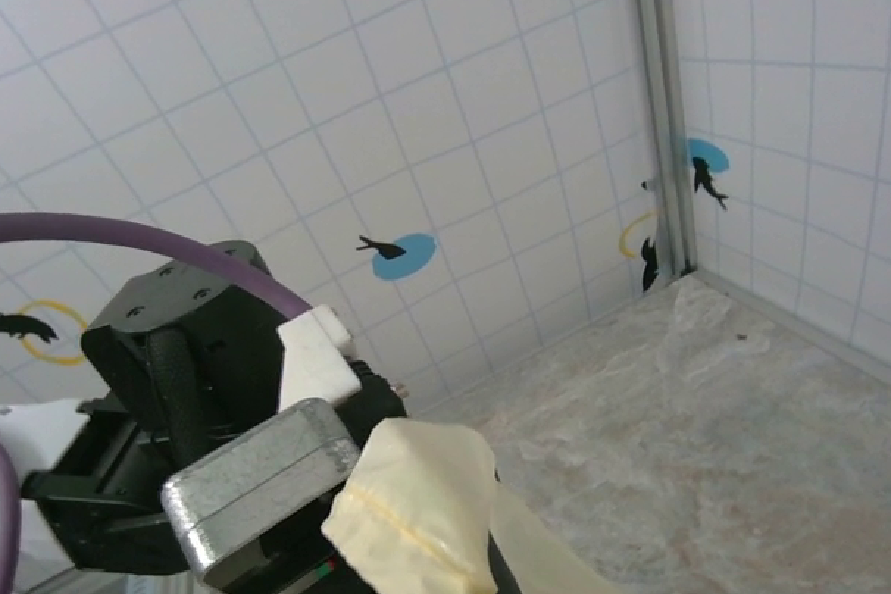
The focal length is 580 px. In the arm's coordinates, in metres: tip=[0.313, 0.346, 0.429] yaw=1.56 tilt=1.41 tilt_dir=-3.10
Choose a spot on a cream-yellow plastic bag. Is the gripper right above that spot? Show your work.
Cream-yellow plastic bag: at (418, 507)
Going straight down, the gripper lands at: (457, 550)
Offset right in the picture ≈ 0.002 m
Offset up in the picture ≈ -0.008 m (measured parallel to the ground, though from here the point appears above the landing spot)
Picture right, in the arm's axes = (cos(yaw), sin(yaw)) = (cos(1.56), sin(1.56)) = (0.011, 1.000)
Picture up, in the arm's axes = (-sin(yaw), cos(yaw)) = (-1.000, 0.011)
Move = offset right · picture right + offset up · picture up = 0.002 · (0.011, 1.000) + (-0.008) · (-1.000, 0.011) = (0.008, 0.002) m
Goal = tip + move = (0.313, 0.346) + (0.008, 0.002) = (0.321, 0.348) m
Length of the move = √(0.008² + 0.002²) = 0.008 m
Lined up (within 0.02 m)? 0.008 < 0.02, so yes
